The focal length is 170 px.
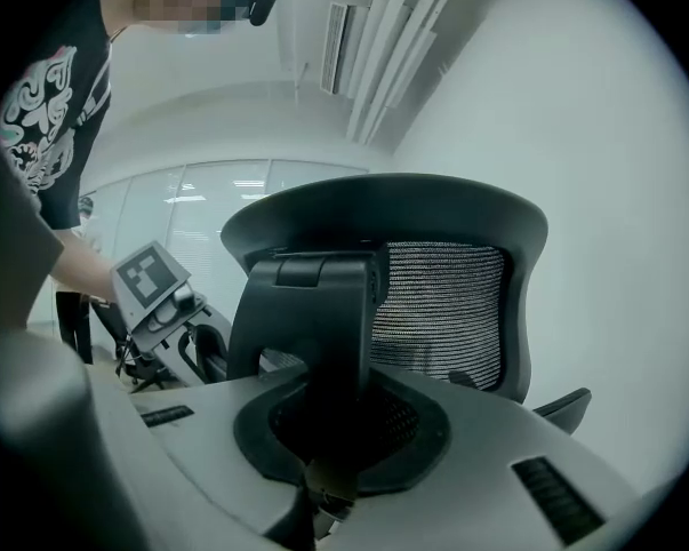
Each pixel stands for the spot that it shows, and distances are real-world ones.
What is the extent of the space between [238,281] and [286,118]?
1.95 m

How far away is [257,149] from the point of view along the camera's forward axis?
152.0cm

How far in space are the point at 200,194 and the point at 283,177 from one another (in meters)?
0.93

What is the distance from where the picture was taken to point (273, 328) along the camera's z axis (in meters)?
0.07

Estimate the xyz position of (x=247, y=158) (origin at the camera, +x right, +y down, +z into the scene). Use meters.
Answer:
(-1.052, -1.247, 1.498)

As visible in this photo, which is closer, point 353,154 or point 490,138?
point 490,138

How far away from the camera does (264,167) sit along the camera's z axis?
5.055ft

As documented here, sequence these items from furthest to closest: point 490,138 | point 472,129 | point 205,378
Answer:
point 472,129 > point 490,138 > point 205,378

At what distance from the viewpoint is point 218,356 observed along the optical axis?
0.18 meters

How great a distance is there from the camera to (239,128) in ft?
4.85

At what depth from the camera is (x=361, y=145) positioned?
1697mm

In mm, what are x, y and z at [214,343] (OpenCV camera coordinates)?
(-171, 90, 189)

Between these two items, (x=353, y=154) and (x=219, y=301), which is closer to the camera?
(x=219, y=301)

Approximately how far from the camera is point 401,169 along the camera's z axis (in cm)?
152.3

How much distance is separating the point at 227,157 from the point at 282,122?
2.451ft

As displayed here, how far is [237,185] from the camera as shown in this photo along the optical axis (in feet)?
4.90

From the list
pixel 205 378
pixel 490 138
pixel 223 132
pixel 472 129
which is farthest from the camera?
pixel 223 132

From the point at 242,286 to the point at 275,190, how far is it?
991 mm

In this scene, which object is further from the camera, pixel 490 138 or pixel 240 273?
pixel 240 273

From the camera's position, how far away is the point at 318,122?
1.62 meters

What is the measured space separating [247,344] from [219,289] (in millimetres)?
1785

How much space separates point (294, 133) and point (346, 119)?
67.9 cm

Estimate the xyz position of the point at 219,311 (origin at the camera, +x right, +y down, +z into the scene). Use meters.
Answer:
(-1.192, 0.349, 1.443)
